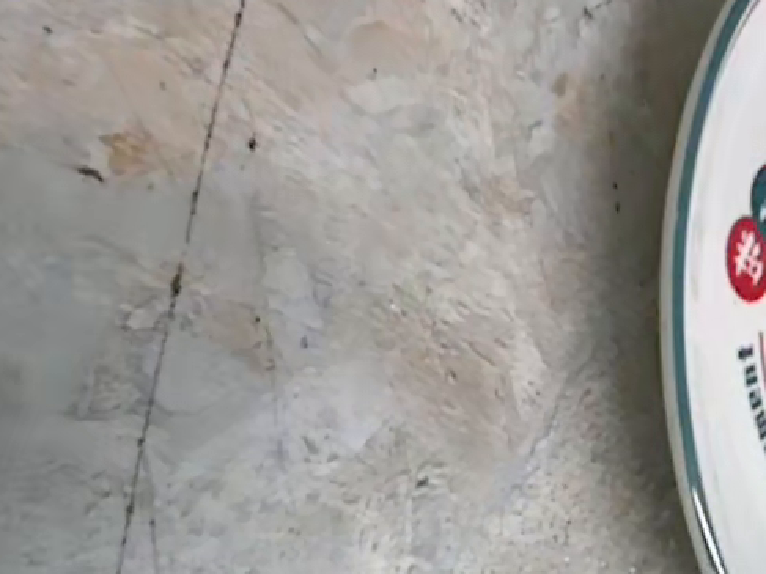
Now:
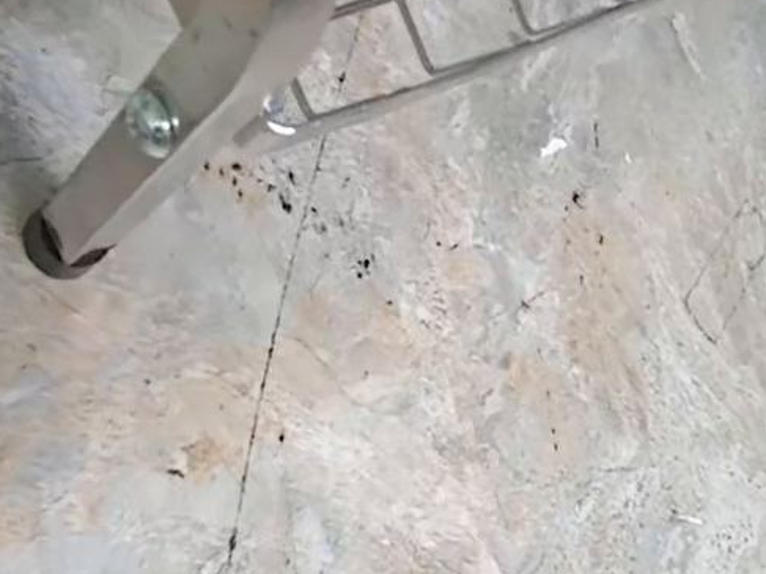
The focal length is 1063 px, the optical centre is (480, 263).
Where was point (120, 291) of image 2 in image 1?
out of view
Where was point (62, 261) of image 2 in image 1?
out of view
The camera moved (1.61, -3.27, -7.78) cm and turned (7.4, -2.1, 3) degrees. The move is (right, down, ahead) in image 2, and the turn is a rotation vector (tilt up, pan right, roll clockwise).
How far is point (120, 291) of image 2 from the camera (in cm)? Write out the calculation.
In image 1: out of view, so can't triangulate
Depth ≈ 23.6 cm
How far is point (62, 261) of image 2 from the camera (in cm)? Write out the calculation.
In image 1: out of view, so can't triangulate
Depth ≈ 22.4 cm
